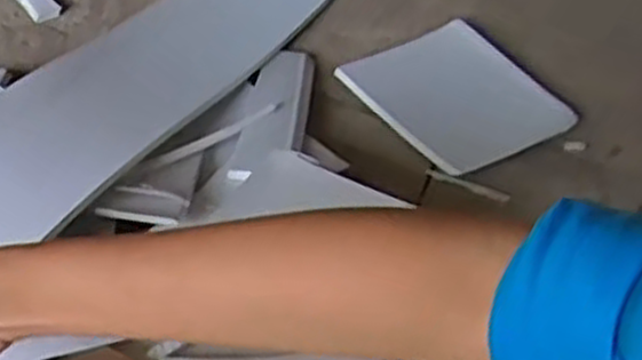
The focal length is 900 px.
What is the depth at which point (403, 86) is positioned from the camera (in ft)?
3.947

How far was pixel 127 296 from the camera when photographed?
37.3cm

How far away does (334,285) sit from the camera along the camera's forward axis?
14.32 inches

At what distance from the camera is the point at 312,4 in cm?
140.7

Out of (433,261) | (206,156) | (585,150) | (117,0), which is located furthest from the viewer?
(117,0)

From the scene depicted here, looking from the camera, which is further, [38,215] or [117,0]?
[117,0]

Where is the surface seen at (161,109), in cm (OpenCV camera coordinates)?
(-21.9, -9.8, 122.1)

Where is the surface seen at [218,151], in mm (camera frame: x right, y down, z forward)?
(-119, -33, 1027)

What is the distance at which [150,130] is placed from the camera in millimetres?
1193

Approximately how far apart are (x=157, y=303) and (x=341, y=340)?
7.8 centimetres

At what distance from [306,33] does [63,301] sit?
35.89 inches

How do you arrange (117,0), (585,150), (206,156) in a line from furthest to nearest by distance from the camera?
(117,0)
(585,150)
(206,156)

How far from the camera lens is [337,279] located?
0.363m

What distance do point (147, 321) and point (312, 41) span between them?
2.969 feet

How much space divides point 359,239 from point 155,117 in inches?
34.92

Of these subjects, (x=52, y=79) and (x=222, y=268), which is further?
(x=52, y=79)

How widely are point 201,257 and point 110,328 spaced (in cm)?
5.3

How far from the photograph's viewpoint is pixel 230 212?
93.5 centimetres

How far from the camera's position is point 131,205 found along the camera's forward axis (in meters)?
0.896

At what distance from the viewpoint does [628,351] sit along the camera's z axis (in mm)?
300

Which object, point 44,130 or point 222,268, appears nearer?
point 222,268

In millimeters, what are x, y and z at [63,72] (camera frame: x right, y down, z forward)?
(-313, -131, 1072)

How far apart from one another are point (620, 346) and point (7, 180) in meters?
0.887
